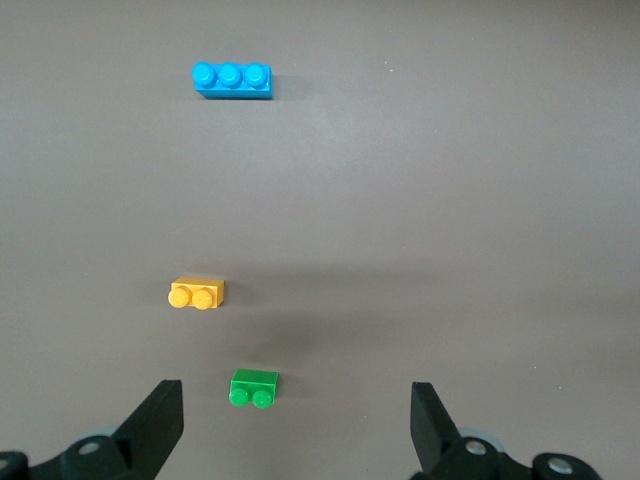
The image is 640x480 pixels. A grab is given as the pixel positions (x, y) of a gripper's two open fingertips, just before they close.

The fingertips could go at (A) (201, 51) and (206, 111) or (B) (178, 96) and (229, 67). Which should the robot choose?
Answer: A

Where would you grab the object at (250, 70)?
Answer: [[235, 61], [236, 102]]

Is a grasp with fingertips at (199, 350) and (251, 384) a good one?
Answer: No

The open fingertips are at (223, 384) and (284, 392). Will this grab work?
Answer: Yes

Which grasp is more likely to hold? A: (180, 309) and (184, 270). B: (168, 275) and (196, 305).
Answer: A

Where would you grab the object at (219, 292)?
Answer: [[198, 270], [201, 312]]

